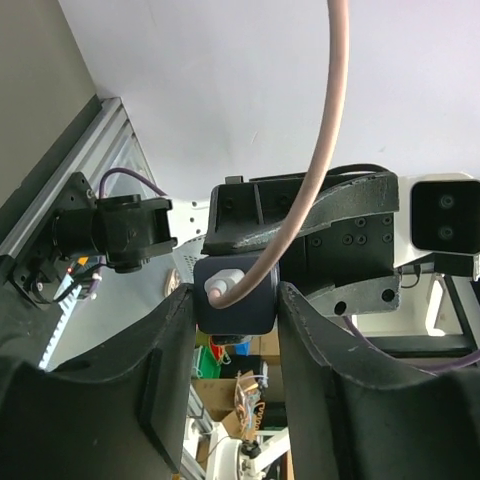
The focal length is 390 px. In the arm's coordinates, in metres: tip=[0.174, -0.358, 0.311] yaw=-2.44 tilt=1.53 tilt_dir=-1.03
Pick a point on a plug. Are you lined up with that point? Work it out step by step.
Plug: pixel (236, 295)
Going straight down, the gripper lands: left of the picture
Offset right in the picture ≈ -0.014 m, ignoring height (the point only appears right of the landing spot because of the viewpoint)
Offset up in the picture ≈ -0.008 m
Picture right, in the arm's axes = (cos(yaw), sin(yaw)) = (cos(-2.44), sin(-2.44)) = (-0.764, -0.645)
Picture up, in the arm's axes = (-sin(yaw), cos(yaw)) = (0.645, -0.764)
Move = offset right * picture right + offset up * picture up = -0.014 * (-0.764, -0.645) + (-0.008) * (0.645, -0.764) = (0.006, 0.015) m
Target = tip + move = (0.174, -0.358) + (0.006, 0.015) = (0.180, -0.343) m
Length of the move = sqrt(0.006^2 + 0.015^2) = 0.016 m
Lined up (within 0.02 m)? 0.016 < 0.02, so yes
